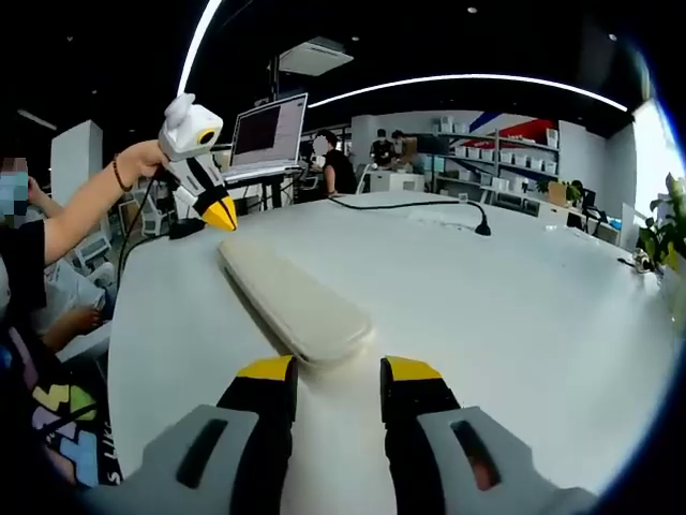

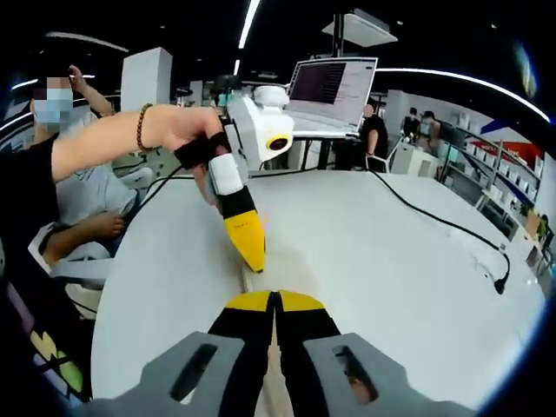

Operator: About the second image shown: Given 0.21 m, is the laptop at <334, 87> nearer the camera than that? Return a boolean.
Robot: false
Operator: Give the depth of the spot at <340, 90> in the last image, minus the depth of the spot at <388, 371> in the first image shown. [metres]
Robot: 0.330 m
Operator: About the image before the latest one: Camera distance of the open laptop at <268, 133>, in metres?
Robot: 0.639 m
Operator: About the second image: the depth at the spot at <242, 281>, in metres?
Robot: 0.173 m
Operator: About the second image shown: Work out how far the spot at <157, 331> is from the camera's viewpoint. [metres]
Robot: 0.108 m
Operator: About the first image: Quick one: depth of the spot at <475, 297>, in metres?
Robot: 0.206 m
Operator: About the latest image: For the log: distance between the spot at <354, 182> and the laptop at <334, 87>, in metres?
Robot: 0.296 m
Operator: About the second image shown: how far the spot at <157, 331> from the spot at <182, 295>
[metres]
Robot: 0.047 m
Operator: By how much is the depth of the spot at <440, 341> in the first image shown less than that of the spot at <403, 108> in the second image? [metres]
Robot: 3.553 m
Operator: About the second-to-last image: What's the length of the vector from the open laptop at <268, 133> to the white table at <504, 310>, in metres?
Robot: 0.765 m
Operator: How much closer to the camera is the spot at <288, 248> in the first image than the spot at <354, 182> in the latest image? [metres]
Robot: 0.098 m
